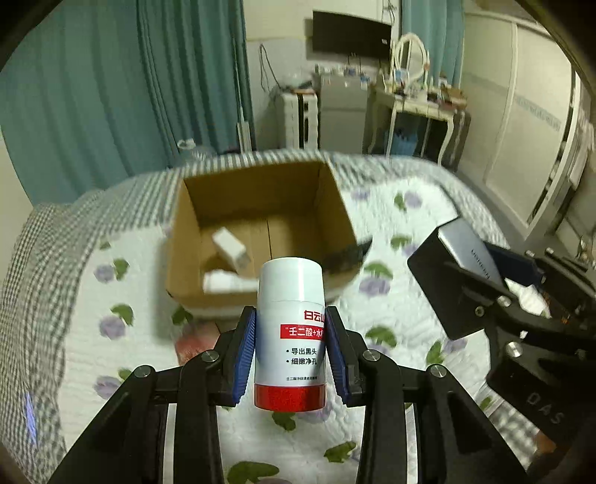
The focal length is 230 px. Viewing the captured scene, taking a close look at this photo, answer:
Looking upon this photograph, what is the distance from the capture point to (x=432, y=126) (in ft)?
5.902

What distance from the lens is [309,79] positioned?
135.0 cm

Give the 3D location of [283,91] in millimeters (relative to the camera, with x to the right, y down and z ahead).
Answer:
(-48, -1319, 1508)

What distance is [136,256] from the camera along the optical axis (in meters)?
0.342

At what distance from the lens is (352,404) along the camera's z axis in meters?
0.061

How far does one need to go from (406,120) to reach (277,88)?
1.297m

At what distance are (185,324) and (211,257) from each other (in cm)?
11.3

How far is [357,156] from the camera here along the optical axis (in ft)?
1.810

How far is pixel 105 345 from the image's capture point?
0.230 meters

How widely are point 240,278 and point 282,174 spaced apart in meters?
0.167

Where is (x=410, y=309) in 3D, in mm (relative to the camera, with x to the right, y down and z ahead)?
(181, 82, 301)

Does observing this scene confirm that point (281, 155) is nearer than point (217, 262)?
No

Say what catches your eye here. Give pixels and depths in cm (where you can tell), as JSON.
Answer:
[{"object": "checked blanket", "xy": [56, 238]}, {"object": "pink phone case", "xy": [194, 341], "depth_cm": 27.5}, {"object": "open cardboard box", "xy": [186, 238], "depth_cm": 29.1}, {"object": "white bottle", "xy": [291, 317], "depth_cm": 9.0}]

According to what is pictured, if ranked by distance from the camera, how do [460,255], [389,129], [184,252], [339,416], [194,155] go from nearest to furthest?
[460,255], [339,416], [184,252], [194,155], [389,129]

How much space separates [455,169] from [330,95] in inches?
63.14

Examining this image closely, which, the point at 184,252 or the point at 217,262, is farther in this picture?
the point at 217,262

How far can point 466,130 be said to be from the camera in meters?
1.532

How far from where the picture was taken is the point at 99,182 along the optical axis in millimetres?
938
